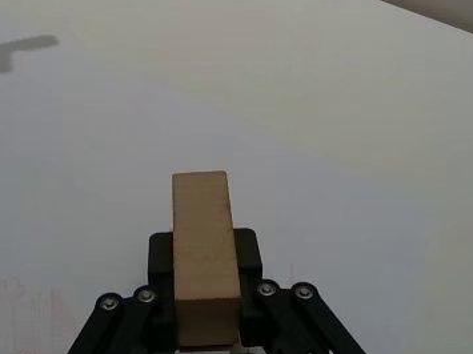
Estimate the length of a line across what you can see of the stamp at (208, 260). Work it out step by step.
Real size ~ 1.9 cm
Edge pixels: (173, 261), (238, 260)
Apparent size = sqrt((238 - 173)**2 + (261 - 260)**2) = 65 px
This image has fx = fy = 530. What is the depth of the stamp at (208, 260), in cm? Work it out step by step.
Distance from the camera = focal length * real size / apparent size = 530 * 1.9 / 65 = 15.5 cm
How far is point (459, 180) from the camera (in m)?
0.234
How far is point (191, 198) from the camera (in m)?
0.163
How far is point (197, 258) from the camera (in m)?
0.149
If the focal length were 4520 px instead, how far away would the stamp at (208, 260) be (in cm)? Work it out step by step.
Distance from the camera = focal length * real size / apparent size = 4520 * 1.9 / 65 = 132.1 cm
